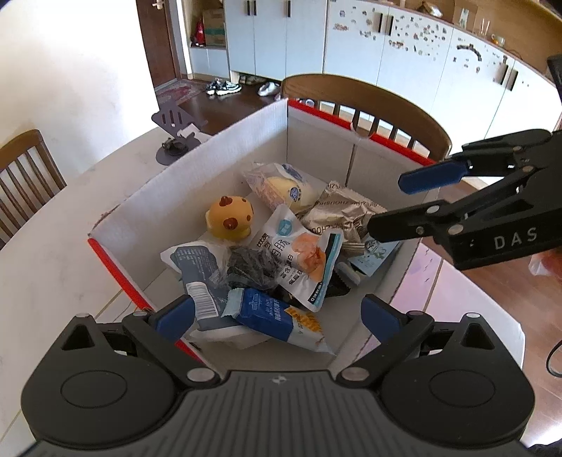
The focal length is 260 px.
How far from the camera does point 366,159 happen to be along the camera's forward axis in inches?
11.54

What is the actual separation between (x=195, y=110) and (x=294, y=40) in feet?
3.421

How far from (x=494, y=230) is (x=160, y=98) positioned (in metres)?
2.896

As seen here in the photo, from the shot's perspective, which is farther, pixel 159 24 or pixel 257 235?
pixel 159 24

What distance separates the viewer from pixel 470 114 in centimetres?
120.6

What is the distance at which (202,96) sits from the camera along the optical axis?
2229 mm

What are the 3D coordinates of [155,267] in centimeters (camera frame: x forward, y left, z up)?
(26.6, 13.6, -3.7)

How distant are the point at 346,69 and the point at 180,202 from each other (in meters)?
1.819

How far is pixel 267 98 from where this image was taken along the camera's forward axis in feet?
6.987

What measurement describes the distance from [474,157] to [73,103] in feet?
3.976

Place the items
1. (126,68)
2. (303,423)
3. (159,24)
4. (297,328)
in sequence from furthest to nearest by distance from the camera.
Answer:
(159,24), (126,68), (297,328), (303,423)

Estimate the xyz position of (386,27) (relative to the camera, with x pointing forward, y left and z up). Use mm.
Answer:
(1161, -672, 1287)

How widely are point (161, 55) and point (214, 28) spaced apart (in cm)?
76.8

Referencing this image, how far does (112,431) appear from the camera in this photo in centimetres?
3.4

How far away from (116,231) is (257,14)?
222.9cm

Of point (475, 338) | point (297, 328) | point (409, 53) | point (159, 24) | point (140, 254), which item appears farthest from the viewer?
point (159, 24)

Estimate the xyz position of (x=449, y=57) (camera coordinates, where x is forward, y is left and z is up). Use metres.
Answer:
(1.047, -1.014, 1.053)

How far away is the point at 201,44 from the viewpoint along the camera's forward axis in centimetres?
210.9

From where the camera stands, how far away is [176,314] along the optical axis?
111mm

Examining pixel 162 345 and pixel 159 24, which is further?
pixel 159 24

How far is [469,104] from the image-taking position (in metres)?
1.161

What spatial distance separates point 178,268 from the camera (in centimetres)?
21.8

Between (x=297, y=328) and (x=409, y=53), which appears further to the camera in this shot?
(x=409, y=53)
